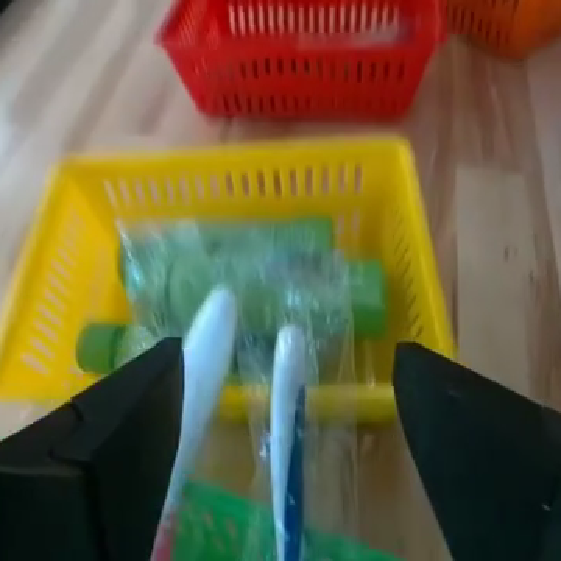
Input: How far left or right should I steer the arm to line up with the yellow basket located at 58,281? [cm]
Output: left 8.9
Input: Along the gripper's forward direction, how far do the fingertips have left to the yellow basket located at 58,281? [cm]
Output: 10.1
